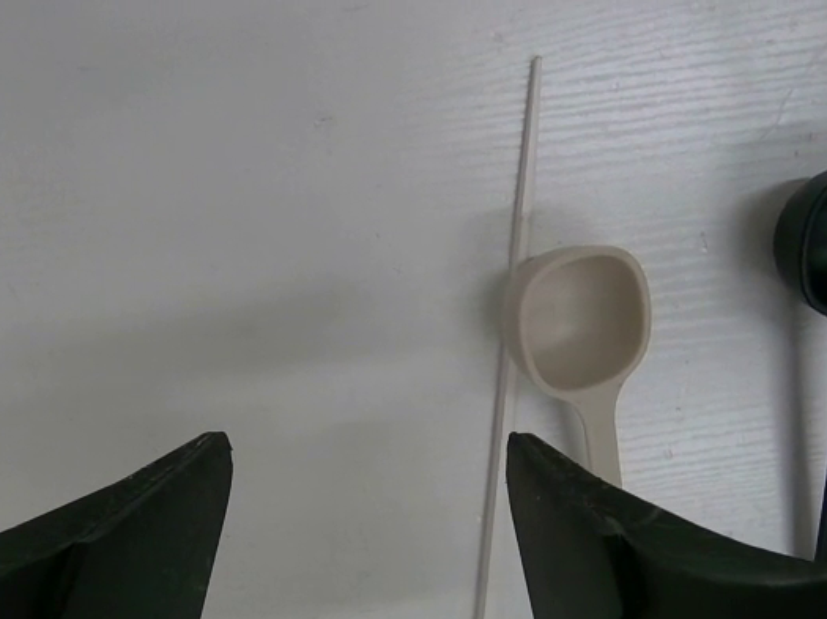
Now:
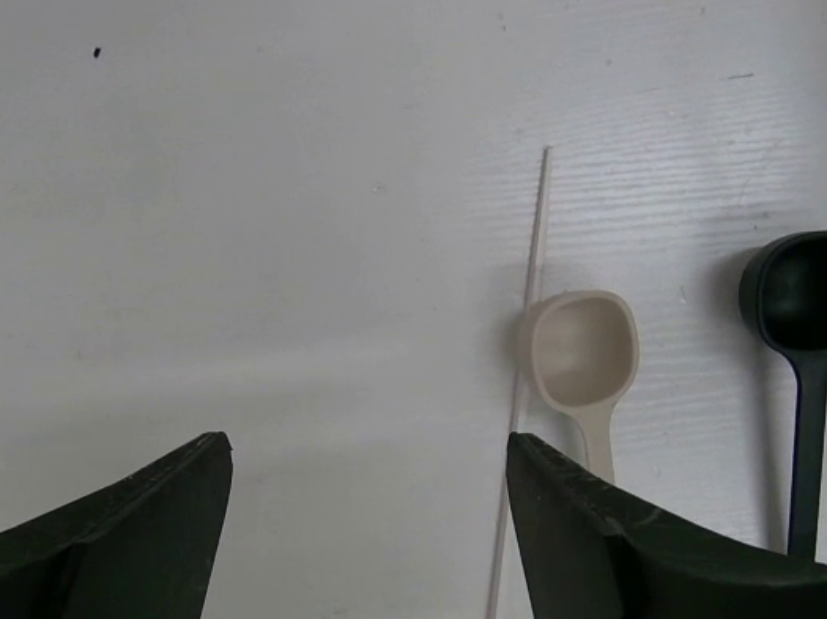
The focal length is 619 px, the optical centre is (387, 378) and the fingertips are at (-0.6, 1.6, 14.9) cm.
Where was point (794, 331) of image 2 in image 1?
out of view
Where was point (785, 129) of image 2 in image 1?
out of view
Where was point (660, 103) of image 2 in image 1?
out of view
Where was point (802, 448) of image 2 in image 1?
out of view
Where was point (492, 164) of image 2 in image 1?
[465, 83]
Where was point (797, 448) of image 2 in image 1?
out of view
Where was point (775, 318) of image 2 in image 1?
[820, 272]
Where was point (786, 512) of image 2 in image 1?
[817, 496]
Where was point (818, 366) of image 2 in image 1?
out of view
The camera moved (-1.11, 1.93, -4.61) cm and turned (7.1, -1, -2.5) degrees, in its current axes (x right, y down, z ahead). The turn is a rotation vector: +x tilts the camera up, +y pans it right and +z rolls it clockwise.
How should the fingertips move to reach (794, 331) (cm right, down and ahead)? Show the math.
Same point in image 1: out of view, so can't triangulate
Depth ≈ 23.6 cm
Right of the camera ≈ 15.8 cm
Down from the camera ≈ -1.8 cm
From the fingertips = (right, down, depth) − fingertips = (15.8, -1.8, 23.6) − (-0.6, 1.6, 14.9) = (16.4, -3.4, 8.7) cm
Between the fingers? no
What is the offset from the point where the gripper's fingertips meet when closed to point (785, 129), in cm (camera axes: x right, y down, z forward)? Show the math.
Same point in image 1: out of view, so can't triangulate
Depth ≈ 24.4 cm
Right of the camera ≈ 15.9 cm
Down from the camera ≈ -10.0 cm
From the fingertips = (right, down, depth) − fingertips = (15.9, -10.0, 24.4) − (-0.6, 1.6, 14.9) = (16.5, -11.6, 9.5) cm
Between the fingers? no
